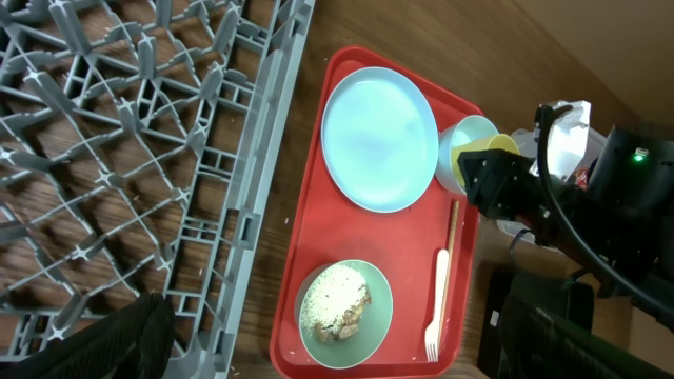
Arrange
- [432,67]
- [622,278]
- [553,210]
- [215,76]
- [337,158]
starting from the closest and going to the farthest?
[622,278], [553,210], [215,76], [337,158], [432,67]

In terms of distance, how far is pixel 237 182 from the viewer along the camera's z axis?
1.145 feet

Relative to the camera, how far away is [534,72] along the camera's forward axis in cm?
64.0

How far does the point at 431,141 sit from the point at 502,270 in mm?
275

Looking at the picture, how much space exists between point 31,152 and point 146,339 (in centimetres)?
29.7

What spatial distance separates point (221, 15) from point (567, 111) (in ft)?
1.18

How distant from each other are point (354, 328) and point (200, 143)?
275mm

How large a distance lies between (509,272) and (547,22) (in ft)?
1.57

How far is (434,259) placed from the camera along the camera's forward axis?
19.88 inches

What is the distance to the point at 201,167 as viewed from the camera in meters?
0.34

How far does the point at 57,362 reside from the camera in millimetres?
59

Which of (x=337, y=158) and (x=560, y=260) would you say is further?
(x=560, y=260)

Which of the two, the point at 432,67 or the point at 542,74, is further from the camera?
the point at 542,74

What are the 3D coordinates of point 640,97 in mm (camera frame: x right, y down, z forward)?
(696, -215, 780)

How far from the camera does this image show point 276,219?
0.39 m

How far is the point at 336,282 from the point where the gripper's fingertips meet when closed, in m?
0.33

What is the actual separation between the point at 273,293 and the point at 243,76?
0.779 ft

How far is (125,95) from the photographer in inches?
12.39

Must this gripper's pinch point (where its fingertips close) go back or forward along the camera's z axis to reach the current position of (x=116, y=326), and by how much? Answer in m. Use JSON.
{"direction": "back", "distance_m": 0.023}

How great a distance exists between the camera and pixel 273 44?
14.08 inches

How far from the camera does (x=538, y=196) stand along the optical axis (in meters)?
0.33

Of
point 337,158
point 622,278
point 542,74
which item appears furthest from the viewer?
point 542,74

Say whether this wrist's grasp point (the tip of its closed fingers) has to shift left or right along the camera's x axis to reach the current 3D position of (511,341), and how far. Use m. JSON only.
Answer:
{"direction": "right", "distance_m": 0.046}

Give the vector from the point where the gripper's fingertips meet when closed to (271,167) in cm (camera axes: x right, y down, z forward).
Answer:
(-5.5, -5.2, 18.7)

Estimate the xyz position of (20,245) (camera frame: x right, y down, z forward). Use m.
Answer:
(-0.263, 0.046, 0.280)

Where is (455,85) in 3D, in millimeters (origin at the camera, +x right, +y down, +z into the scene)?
(183, -164, 535)

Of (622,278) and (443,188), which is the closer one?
(622,278)
